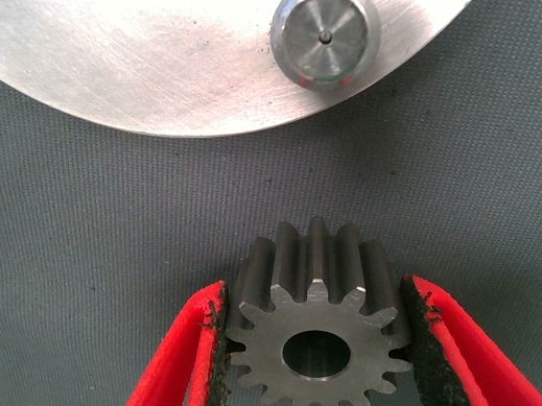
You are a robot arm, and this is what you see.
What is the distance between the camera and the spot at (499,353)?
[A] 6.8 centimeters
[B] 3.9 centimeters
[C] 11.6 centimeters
A
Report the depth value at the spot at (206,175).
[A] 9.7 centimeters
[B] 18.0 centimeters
A
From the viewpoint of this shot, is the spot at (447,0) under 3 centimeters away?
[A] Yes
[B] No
B
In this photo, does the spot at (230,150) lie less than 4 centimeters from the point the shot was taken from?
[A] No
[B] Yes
A
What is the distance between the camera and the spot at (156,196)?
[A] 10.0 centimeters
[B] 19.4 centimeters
A
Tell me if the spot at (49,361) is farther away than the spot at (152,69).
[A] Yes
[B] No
A
